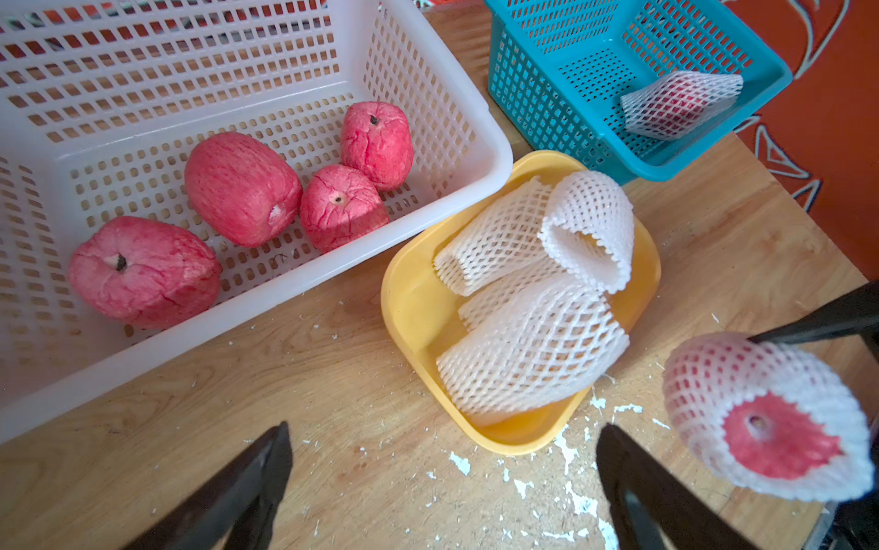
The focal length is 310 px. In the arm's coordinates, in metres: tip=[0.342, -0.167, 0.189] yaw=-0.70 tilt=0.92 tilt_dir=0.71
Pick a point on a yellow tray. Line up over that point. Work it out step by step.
Yellow tray: pixel (419, 306)
Spot straight below the gripper: (400, 425)
Gap right in the image ≈ 0.011 m
Gap up in the image ≈ 0.092 m
Image right, in the arm's axes = (cos(yaw), sin(yaw)) = (cos(-0.70), sin(-0.70)) = (0.765, -0.644)
Image up, in the arm's axes = (-sin(yaw), cos(yaw)) = (0.644, 0.765)
Move = gap right * image right + gap up * image up = 0.011 * (0.765, -0.644) + 0.092 * (0.644, 0.765) = (0.068, 0.063) m
Goal = tip + move = (0.342, -0.167) + (0.068, 0.063) = (0.410, -0.104) m
Distance to move = sqrt(0.068^2 + 0.063^2) = 0.093 m
Lined up before moving (within 0.02 m)? 0.093 >= 0.02, so no
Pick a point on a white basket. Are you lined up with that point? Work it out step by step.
White basket: pixel (123, 81)
Spot straight below the gripper: (400, 425)
Gap right in the image ≈ -0.250 m
Gap up in the image ≈ 0.243 m
Image right, in the arm's axes = (cos(yaw), sin(yaw)) = (cos(-0.70), sin(-0.70)) = (0.765, -0.644)
Image up, in the arm's axes = (-sin(yaw), cos(yaw)) = (0.644, 0.765)
Move = gap right * image right + gap up * image up = -0.250 * (0.765, -0.644) + 0.243 * (0.644, 0.765) = (-0.035, 0.347) m
Goal = tip + move = (0.342, -0.167) + (-0.035, 0.347) = (0.307, 0.180) m
Distance to move = sqrt((-0.035)^2 + 0.347^2) = 0.349 m
Lined up (within 0.02 m)? 0.349 >= 0.02, so no
